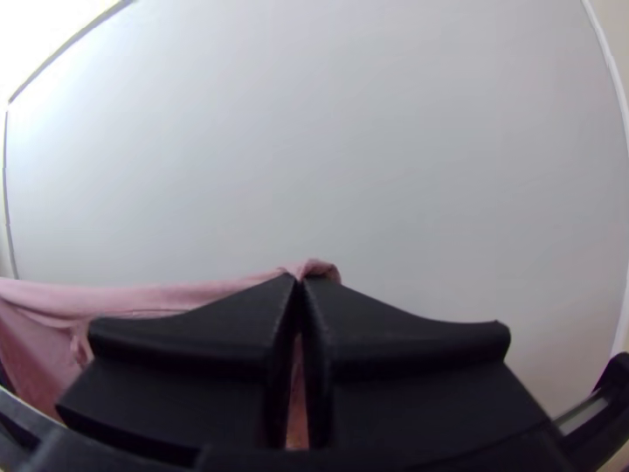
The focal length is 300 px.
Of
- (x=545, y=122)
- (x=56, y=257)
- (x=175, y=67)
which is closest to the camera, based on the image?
(x=545, y=122)

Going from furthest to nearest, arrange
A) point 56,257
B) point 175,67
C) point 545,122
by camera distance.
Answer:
point 56,257 → point 175,67 → point 545,122

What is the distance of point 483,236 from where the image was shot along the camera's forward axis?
1.428ft

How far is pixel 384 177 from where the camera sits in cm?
45.2

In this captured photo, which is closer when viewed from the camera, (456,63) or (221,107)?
(456,63)

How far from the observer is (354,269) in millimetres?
484

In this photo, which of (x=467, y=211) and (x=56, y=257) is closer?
(x=467, y=211)

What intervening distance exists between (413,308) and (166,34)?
733 mm

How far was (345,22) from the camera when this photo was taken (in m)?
0.42

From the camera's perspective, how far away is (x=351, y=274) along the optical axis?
486mm

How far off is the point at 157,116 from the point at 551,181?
0.75 metres

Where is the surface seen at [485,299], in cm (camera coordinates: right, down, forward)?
(29.3, 11.7, 45.1)

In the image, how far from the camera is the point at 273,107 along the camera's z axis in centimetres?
46.5

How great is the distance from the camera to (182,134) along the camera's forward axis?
502 millimetres

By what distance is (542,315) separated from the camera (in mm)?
434

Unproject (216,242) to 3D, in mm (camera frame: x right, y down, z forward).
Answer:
(-176, 14, 522)

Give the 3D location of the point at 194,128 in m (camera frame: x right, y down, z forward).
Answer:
(-0.222, -0.194, 0.496)

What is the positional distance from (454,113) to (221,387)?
0.49 metres

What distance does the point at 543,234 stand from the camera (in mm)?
411

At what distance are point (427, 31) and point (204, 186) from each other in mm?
482

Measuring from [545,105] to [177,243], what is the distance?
28.89 inches

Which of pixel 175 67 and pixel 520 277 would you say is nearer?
pixel 520 277

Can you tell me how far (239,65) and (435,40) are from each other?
0.35 meters
